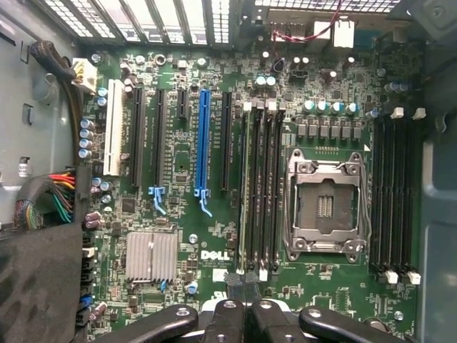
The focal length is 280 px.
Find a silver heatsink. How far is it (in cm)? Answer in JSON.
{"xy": [151, 254], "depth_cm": 25.6}
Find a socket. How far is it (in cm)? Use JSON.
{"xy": [325, 204], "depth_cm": 26.3}
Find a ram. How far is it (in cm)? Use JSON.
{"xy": [245, 194], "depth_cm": 25.8}
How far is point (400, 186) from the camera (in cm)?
26.3
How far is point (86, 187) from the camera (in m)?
0.253
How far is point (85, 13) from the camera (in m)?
0.218
